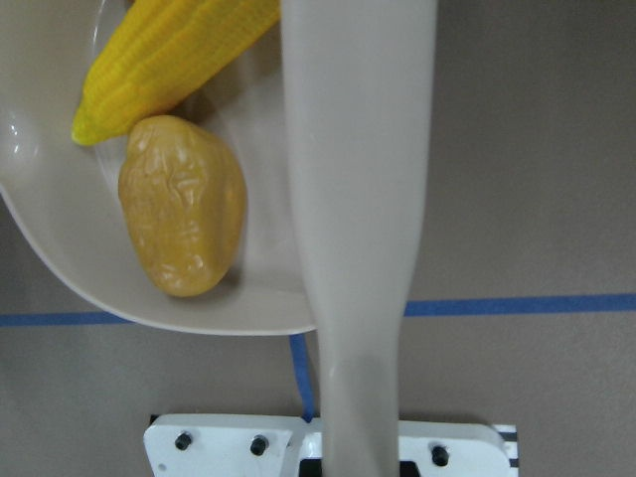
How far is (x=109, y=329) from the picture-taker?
337mm

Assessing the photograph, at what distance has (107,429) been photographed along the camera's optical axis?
0.371 metres

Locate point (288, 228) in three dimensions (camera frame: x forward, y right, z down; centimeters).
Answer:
(26.7, -1.8, -0.5)

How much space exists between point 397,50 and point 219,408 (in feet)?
0.976

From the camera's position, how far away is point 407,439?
11.17 inches

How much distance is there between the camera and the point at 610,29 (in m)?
0.204

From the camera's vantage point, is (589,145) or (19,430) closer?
(589,145)

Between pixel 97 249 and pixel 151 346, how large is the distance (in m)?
0.105

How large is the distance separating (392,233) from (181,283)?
15.3 cm

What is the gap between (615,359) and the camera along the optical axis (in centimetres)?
25.0

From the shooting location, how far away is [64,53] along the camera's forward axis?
254mm

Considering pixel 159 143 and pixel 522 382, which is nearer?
pixel 159 143

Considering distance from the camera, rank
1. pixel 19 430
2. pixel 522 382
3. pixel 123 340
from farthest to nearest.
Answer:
pixel 19 430 → pixel 123 340 → pixel 522 382

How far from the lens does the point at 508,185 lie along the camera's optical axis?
9.31 inches

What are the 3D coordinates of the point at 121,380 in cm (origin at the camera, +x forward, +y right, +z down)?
(35.0, -15.0, 10.9)

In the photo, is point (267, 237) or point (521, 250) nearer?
point (521, 250)

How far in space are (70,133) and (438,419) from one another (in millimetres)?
281

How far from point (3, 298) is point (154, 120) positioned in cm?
23.4

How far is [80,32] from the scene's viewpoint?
255 millimetres

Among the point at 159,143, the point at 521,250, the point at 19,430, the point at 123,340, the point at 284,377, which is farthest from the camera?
the point at 19,430

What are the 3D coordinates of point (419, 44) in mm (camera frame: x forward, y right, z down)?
(108, 24, -45)

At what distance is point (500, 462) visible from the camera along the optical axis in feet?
0.892

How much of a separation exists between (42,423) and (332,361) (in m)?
0.385
